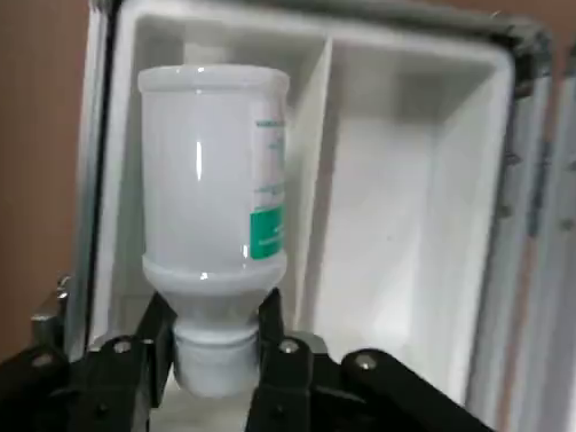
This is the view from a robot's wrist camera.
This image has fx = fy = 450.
Query: How much length does the white bottle at (x=207, y=160) have?
Result: 3.9 in
Query: how wide would u say the white bottle at (x=207, y=160) is
Result: 1.7 in
